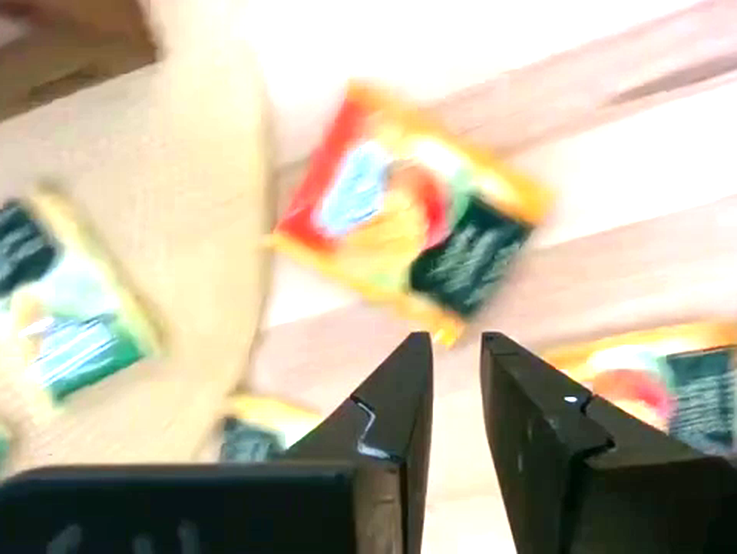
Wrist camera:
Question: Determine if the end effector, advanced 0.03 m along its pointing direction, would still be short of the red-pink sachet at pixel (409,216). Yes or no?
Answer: Yes.

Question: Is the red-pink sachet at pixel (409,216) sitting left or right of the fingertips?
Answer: left

